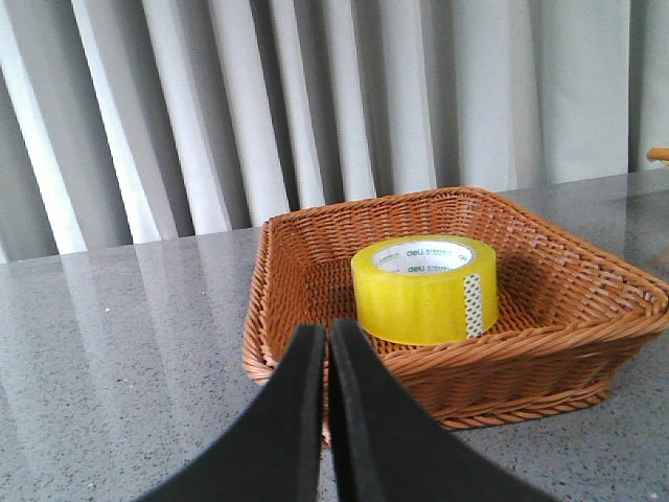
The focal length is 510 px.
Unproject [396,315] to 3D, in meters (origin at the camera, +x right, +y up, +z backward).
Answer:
(0.043, -0.061, -0.360)

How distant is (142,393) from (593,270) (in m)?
0.324

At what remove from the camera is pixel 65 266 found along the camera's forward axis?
704 mm

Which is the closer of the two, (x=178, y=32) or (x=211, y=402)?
(x=211, y=402)

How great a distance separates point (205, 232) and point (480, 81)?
461 mm

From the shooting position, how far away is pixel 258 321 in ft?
1.020

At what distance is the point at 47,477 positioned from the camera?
30.0 centimetres

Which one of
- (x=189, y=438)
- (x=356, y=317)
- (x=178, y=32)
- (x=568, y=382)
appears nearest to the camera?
(x=568, y=382)

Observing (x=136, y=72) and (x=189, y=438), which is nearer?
(x=189, y=438)

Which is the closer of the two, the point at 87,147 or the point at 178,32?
the point at 178,32

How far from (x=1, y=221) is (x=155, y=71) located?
12.35 inches

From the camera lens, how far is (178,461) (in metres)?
0.299

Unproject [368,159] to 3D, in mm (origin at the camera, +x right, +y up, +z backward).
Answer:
(50, 103, -771)

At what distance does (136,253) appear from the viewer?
0.719 metres

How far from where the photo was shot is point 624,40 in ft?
2.336

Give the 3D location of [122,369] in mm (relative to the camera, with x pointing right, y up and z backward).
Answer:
(-168, -113, -410)

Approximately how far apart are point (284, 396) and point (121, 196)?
76.7cm

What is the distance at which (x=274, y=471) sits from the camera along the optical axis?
6.3cm

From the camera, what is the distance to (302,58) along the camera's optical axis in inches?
27.91

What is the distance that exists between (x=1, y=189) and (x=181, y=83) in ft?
1.020

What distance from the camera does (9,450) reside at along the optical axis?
330 mm

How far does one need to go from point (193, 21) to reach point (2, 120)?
0.306 metres

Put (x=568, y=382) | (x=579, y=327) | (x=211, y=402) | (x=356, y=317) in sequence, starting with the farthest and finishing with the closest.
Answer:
(x=356, y=317) > (x=211, y=402) > (x=568, y=382) > (x=579, y=327)
